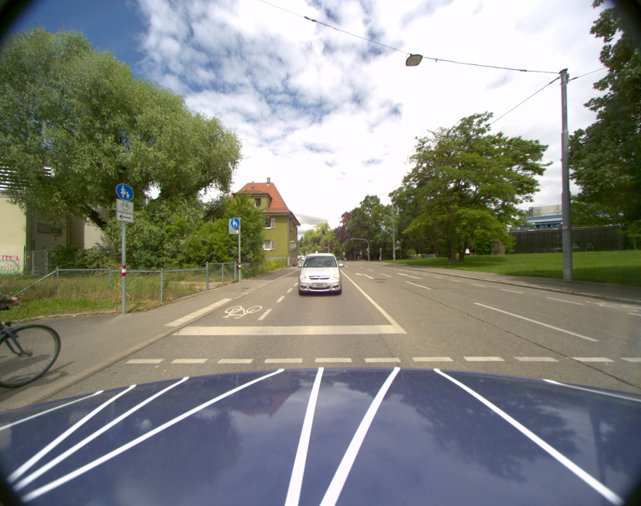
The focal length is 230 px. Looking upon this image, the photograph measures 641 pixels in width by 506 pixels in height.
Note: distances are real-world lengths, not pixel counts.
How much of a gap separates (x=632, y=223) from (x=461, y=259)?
1977 cm

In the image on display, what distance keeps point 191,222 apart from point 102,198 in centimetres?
507

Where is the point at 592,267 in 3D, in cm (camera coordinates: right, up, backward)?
(1788, -83, -1488)

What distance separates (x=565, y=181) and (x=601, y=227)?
42.0m

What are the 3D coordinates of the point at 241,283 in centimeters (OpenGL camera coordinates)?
(-458, -160, -1293)

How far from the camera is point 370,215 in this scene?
203 feet

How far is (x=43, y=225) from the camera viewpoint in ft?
64.0

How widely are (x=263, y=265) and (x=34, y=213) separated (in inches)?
705

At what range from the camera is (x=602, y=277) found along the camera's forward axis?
11.0m

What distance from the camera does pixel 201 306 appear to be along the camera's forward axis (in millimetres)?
7244

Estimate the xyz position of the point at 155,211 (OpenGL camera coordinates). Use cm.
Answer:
(-1157, 303, -1565)

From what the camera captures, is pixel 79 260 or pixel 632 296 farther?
pixel 79 260

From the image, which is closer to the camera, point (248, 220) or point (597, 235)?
point (248, 220)

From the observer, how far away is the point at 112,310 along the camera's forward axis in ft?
20.3

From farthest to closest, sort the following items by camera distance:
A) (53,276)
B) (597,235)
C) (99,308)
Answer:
(597,235) → (53,276) → (99,308)

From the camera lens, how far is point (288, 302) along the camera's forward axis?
788cm

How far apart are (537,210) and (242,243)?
97.3 metres

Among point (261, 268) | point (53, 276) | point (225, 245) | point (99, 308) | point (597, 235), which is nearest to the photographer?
point (99, 308)

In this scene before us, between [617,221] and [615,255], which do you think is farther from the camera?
[615,255]

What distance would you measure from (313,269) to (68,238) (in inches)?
1125

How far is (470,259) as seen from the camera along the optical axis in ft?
97.4

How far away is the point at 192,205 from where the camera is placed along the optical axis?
18135 mm

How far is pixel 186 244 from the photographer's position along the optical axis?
15592 mm
